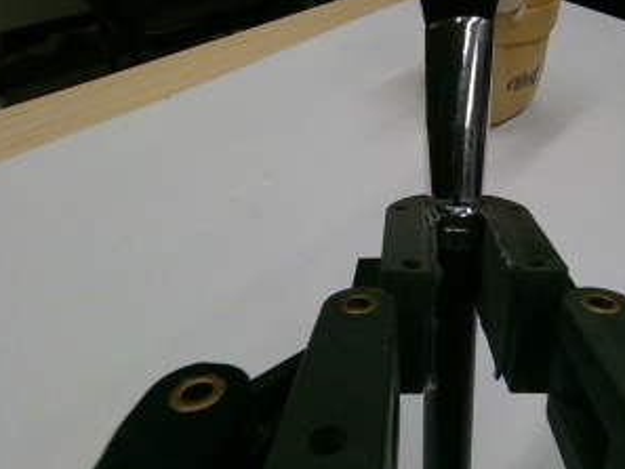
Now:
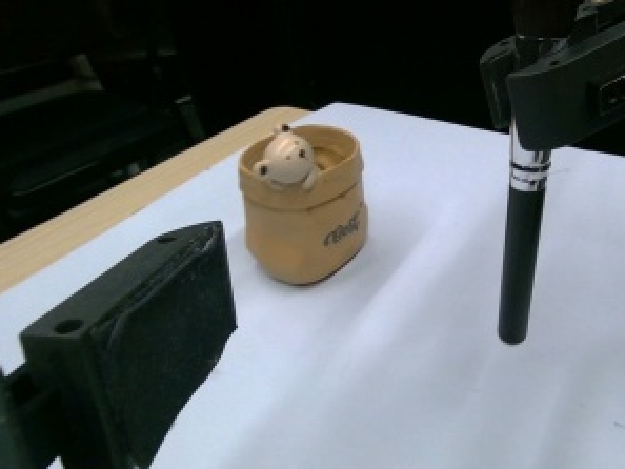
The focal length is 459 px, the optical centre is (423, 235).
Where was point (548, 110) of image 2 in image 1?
moved
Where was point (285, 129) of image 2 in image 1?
out of view
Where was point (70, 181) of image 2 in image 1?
[194, 31]
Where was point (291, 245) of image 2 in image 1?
hidden
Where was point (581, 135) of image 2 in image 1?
moved
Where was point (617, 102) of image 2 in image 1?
moved
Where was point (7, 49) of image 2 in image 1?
out of view
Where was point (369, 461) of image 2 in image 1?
hidden
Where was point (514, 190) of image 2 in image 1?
moved
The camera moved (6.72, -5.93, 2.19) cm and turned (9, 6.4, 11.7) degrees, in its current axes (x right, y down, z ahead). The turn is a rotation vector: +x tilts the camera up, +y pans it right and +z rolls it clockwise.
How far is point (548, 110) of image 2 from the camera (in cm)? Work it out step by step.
Match in image 1: it moved, so can't triangulate
Estimated depth ≈ 12.0 cm
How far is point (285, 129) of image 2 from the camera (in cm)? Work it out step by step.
Match in image 1: out of view, so can't triangulate
Estimated depth ≈ 25.2 cm
